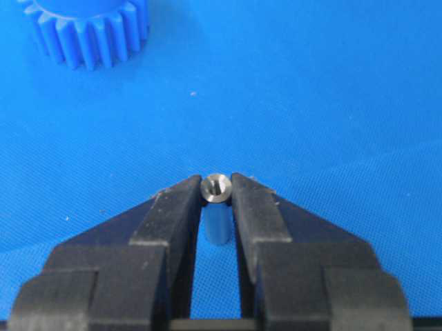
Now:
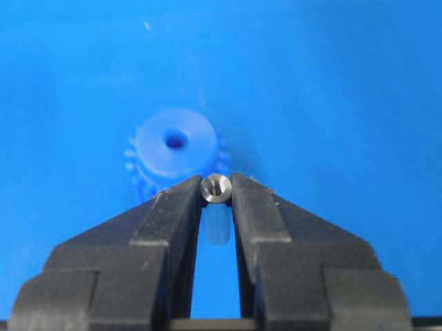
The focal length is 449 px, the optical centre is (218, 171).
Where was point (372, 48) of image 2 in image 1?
out of view
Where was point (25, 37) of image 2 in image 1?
out of view
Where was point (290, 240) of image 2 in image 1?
on the gripper
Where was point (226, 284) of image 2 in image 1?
[149, 131]
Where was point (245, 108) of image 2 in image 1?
out of view
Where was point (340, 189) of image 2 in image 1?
[280, 32]
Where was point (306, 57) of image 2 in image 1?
out of view
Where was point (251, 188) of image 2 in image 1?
on the gripper
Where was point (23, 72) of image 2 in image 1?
out of view
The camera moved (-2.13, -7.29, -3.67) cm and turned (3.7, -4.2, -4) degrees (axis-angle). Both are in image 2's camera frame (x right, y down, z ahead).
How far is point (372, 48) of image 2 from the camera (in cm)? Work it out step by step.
Same point in image 1: out of view, so can't triangulate
Depth by eye ≈ 37.4 cm
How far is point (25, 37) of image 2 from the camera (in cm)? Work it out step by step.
Same point in image 1: out of view, so can't triangulate
Depth by eye ≈ 36.2 cm
